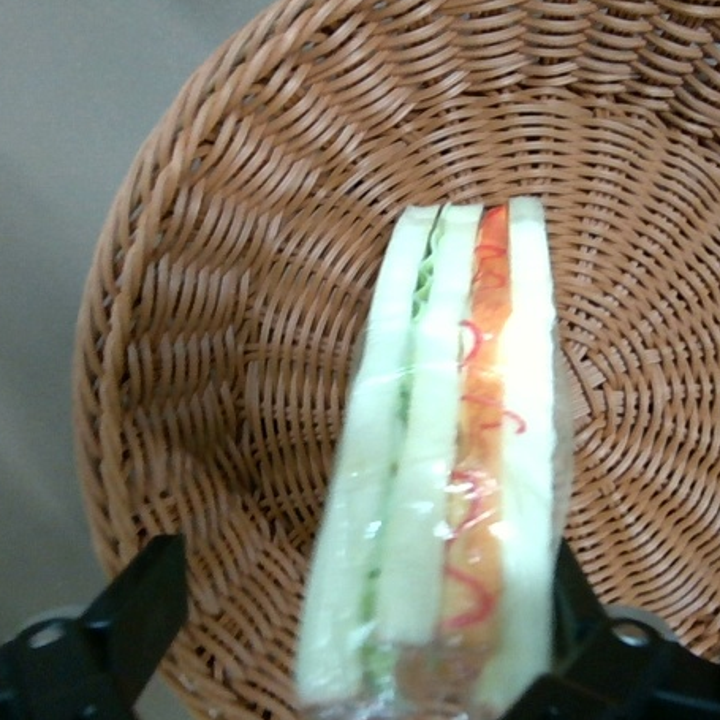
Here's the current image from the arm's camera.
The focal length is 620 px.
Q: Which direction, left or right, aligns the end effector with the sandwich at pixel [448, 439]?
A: right
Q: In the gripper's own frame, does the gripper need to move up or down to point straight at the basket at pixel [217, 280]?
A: up
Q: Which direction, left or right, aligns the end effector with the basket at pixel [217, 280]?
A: left
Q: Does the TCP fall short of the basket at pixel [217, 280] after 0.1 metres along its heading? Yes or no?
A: no
